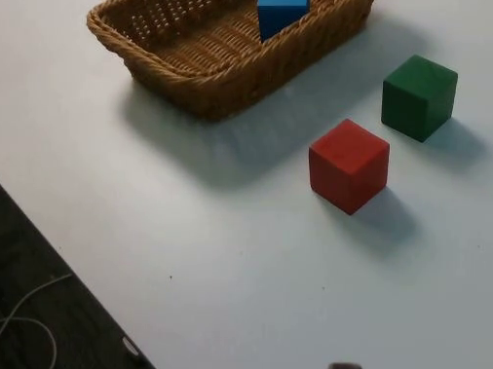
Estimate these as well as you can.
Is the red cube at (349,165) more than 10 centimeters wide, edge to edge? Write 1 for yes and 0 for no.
0
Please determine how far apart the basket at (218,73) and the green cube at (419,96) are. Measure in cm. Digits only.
18.0
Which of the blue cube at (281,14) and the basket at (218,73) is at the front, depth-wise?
basket
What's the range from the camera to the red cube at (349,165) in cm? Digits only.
48.1
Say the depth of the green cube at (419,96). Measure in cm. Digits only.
53.0
